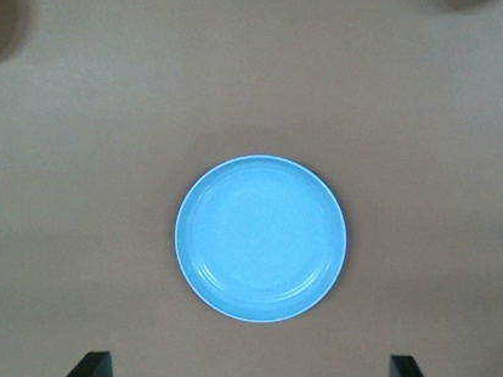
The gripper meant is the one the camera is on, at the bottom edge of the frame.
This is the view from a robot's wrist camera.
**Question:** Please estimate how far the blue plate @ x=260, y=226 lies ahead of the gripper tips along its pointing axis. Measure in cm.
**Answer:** About 40.1 cm along the axis.

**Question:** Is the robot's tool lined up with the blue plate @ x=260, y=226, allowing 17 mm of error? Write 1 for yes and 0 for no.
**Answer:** 0

